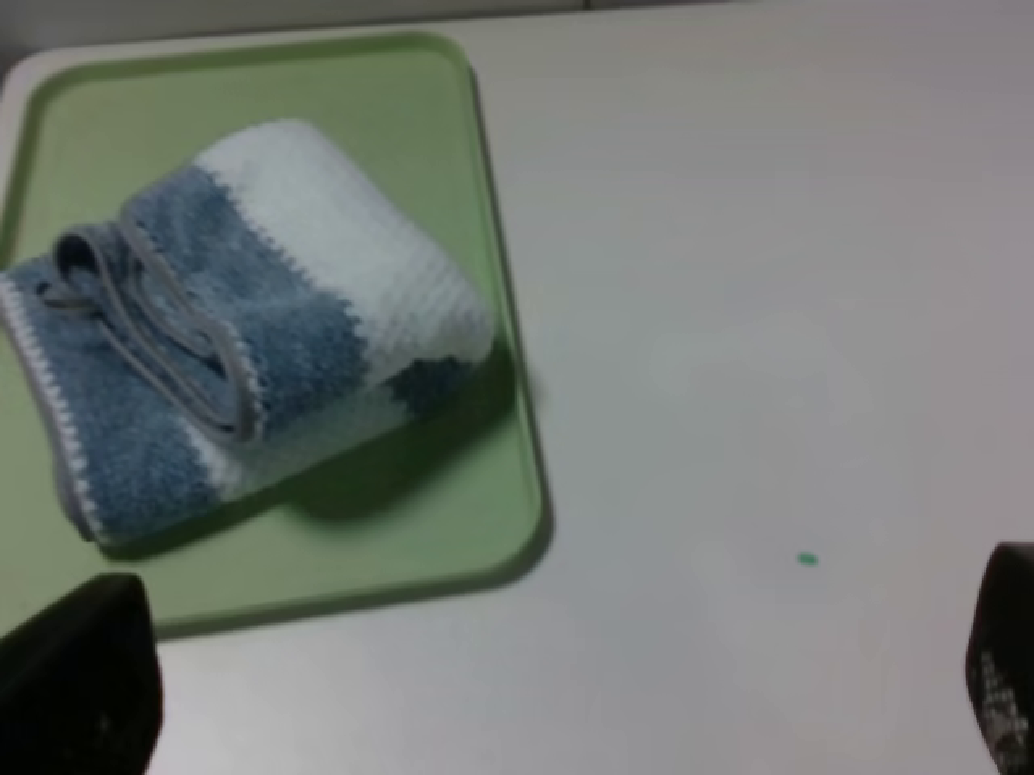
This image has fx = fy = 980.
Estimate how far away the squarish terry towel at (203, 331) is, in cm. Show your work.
Real size ~ 17.8 cm
Edge pixels: (41, 407), (421, 231)
Apparent size = sqrt((421 - 41)**2 + (407 - 231)**2) = 419 px
Distance = focal length * real size / apparent size = 980 * 17.8 / 419 = 41.6 cm
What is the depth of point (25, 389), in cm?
47.6
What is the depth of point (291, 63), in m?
0.620
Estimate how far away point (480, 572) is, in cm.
40.8
